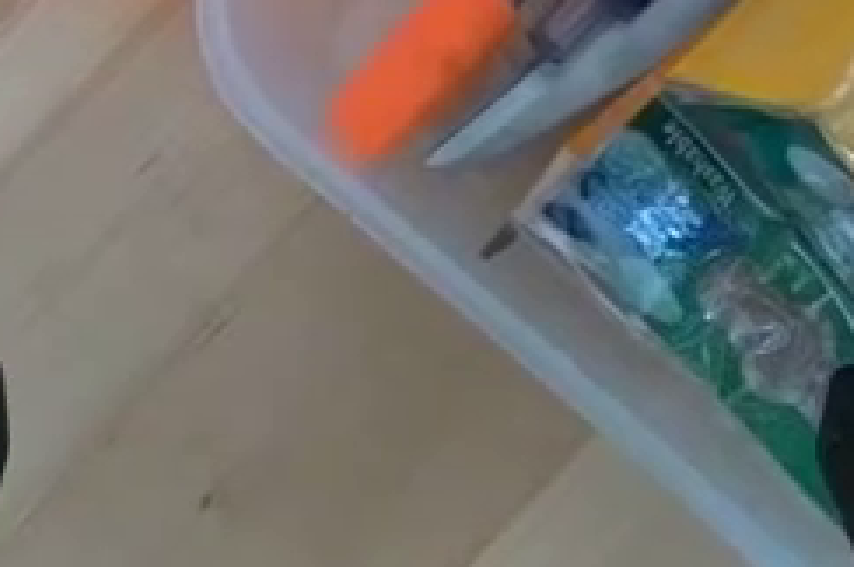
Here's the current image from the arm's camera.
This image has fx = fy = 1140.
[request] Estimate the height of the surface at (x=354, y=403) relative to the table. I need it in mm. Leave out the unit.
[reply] 0
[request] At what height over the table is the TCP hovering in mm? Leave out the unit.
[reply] 39
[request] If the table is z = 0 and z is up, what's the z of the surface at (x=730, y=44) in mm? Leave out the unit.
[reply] 39
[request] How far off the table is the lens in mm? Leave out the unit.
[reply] 148
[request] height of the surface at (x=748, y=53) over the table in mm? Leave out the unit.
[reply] 40
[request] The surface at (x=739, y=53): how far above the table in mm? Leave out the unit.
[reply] 40
